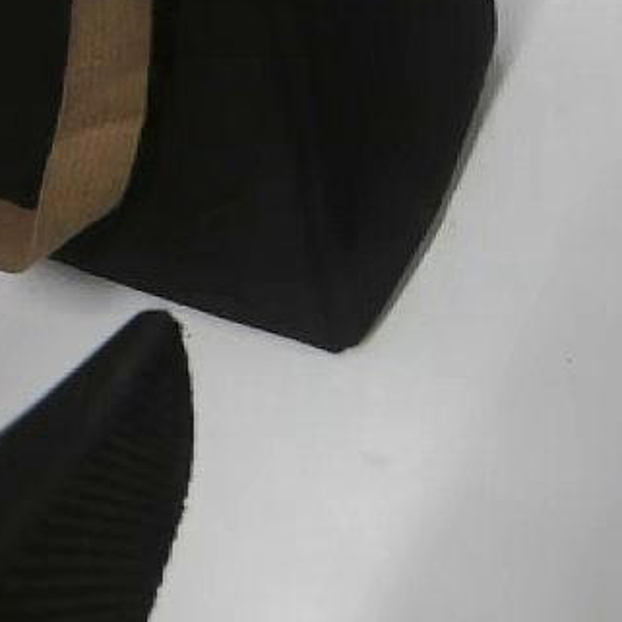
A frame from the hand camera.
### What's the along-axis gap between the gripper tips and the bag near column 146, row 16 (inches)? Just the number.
5.3

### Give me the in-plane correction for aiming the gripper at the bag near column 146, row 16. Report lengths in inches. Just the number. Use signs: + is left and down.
[+2.5, -0.5]

